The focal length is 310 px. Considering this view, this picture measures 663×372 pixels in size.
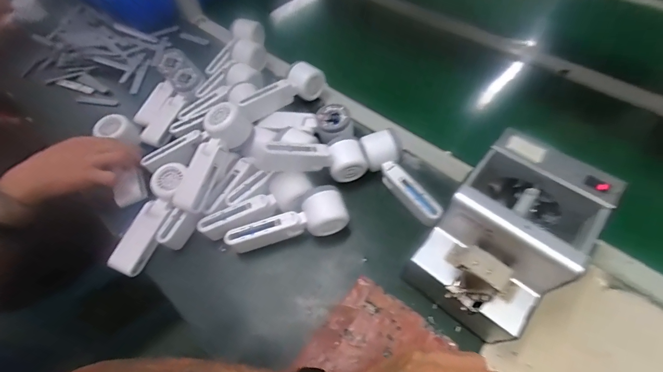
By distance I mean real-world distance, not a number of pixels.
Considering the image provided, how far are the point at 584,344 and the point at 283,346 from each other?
0.355 metres

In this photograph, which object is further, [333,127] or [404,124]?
[404,124]

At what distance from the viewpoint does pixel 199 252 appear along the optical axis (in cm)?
43.9

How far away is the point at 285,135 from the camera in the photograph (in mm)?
487

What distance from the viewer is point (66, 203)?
18.57 inches

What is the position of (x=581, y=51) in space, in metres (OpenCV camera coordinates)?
(0.913, -0.491, 1.132)

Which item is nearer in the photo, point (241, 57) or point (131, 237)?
point (131, 237)

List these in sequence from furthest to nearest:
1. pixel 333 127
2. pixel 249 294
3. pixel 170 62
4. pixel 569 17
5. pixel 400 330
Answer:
pixel 569 17 > pixel 170 62 > pixel 333 127 > pixel 249 294 > pixel 400 330

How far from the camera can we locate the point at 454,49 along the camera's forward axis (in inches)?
39.53

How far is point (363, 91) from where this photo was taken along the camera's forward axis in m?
1.079

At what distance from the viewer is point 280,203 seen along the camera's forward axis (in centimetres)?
44.9

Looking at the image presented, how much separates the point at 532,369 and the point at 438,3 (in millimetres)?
1234

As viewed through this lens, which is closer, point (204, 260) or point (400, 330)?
point (400, 330)

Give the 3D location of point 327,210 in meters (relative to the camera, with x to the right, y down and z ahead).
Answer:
(-0.006, 0.032, 0.415)

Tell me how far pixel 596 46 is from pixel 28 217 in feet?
5.301

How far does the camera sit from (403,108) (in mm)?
1150

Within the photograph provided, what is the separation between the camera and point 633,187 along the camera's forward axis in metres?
1.105

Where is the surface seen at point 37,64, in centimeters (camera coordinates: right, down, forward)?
(-55.8, -23.1, 58.8)

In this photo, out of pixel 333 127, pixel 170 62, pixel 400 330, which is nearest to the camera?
pixel 400 330

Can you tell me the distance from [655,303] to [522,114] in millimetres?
1121

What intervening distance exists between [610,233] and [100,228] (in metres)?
1.607

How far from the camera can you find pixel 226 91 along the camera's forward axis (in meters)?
0.547

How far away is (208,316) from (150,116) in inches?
14.45
